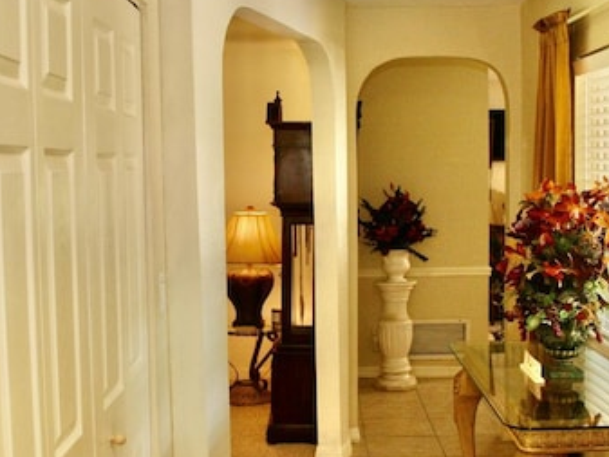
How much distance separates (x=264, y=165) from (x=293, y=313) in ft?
4.41

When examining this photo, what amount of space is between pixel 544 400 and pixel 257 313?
10.1ft

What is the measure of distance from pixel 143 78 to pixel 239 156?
10.8 ft

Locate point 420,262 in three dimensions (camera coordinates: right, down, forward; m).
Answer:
(0.86, 0.26, 6.29)

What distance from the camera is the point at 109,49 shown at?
86.0 inches

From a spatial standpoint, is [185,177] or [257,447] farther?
[257,447]

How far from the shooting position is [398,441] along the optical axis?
16.3 ft

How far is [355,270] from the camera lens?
4.91 meters

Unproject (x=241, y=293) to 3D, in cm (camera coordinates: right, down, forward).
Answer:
(-42, 43, 551)

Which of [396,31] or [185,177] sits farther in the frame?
[396,31]

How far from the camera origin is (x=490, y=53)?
4737 millimetres

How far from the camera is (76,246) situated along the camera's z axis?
1897 millimetres

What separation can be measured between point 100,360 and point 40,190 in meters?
0.58

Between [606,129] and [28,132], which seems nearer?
[28,132]

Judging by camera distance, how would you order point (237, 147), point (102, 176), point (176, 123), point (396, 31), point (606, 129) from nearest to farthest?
point (102, 176) < point (176, 123) < point (606, 129) < point (396, 31) < point (237, 147)

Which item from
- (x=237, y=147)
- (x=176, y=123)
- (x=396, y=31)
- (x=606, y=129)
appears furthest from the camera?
(x=237, y=147)

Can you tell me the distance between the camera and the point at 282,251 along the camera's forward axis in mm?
4930

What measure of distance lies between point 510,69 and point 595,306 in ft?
7.50

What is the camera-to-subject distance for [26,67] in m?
1.59

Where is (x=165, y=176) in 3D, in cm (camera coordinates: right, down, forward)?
(-46, -17, 277)

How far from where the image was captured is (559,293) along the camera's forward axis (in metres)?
2.77

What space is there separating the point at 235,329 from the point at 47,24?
4072 mm

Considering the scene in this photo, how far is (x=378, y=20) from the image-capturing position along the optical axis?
476 cm
